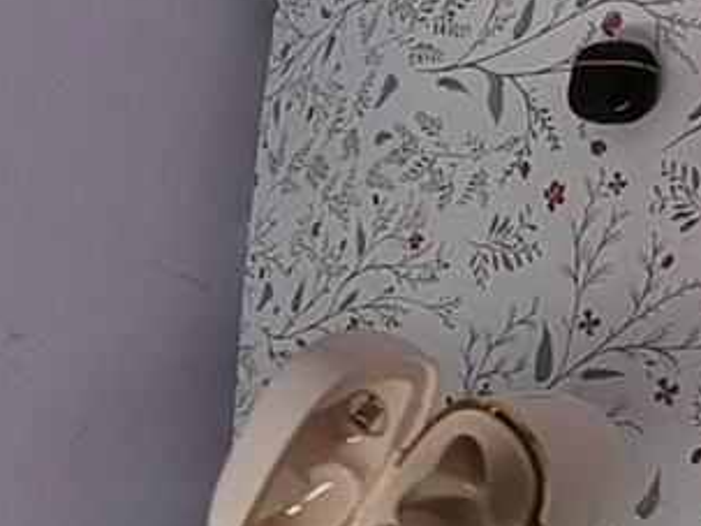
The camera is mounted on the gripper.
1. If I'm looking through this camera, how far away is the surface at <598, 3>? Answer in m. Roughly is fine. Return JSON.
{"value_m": 0.43}
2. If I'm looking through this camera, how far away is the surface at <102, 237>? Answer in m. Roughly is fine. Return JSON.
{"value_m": 0.77}
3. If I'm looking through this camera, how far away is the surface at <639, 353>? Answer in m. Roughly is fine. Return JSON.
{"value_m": 0.38}
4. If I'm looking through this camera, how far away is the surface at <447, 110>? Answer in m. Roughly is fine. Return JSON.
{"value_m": 0.54}
